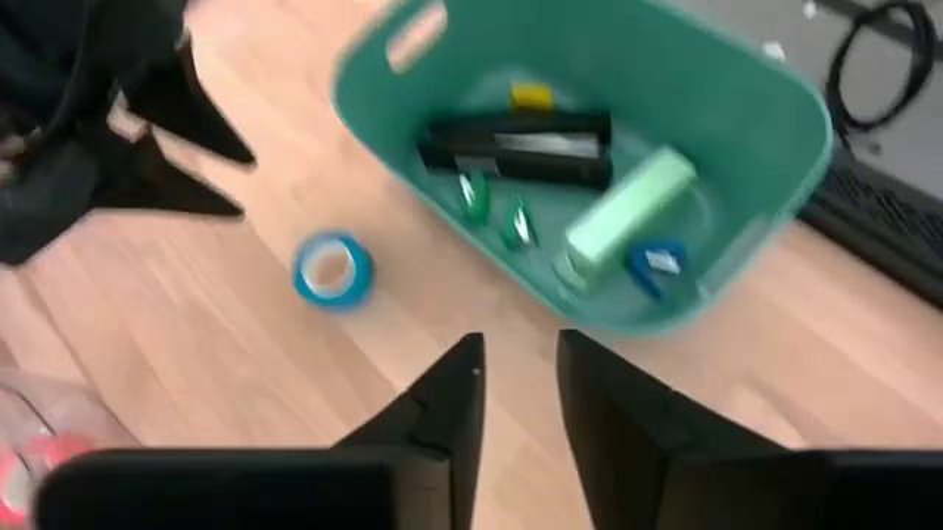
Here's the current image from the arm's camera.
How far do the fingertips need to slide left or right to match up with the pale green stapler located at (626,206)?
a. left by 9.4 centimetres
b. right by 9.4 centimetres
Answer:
b. right by 9.4 centimetres
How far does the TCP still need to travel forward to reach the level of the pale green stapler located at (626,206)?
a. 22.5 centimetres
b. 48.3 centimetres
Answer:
a. 22.5 centimetres
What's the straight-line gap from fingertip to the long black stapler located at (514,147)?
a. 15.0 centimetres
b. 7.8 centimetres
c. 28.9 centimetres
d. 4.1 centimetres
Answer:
c. 28.9 centimetres
